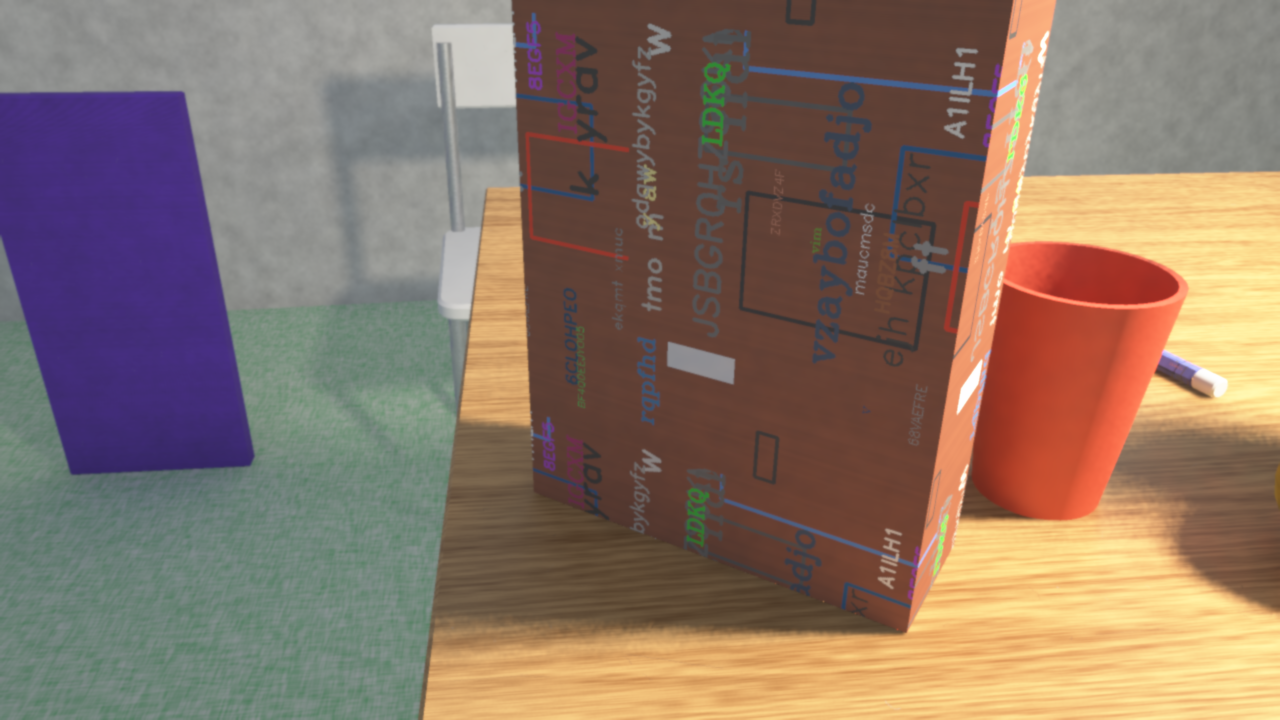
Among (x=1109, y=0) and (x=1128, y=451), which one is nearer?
(x=1128, y=451)

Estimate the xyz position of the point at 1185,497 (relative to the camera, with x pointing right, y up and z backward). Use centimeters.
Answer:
(22.9, -5.8, -40.1)

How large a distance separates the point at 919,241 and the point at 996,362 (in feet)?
0.394

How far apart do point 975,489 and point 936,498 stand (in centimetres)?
10.5

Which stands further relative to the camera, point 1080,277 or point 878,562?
point 1080,277

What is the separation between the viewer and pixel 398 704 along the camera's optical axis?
4.576 ft

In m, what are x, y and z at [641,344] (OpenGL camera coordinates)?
(0.001, 0.005, -0.339)

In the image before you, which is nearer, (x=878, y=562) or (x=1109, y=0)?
(x=878, y=562)

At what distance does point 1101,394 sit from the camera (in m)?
0.352

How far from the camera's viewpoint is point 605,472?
0.372 m

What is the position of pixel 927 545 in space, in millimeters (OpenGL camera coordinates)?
(95, -62, -317)

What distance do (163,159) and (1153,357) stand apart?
1.720 metres

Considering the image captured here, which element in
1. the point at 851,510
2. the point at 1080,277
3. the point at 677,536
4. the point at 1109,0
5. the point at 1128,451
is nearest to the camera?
the point at 851,510

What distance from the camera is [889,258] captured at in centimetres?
27.8

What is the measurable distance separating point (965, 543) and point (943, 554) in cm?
2.4

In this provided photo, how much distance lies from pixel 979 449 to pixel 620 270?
175 millimetres

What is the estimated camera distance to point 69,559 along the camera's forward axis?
5.545ft

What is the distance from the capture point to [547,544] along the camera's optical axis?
36.7 cm

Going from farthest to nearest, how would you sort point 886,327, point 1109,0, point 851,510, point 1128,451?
point 1109,0 > point 1128,451 > point 851,510 > point 886,327

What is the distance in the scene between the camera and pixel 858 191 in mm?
275

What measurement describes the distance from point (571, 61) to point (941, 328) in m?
0.144

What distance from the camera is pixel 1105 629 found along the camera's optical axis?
0.327m

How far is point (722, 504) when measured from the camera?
346 mm
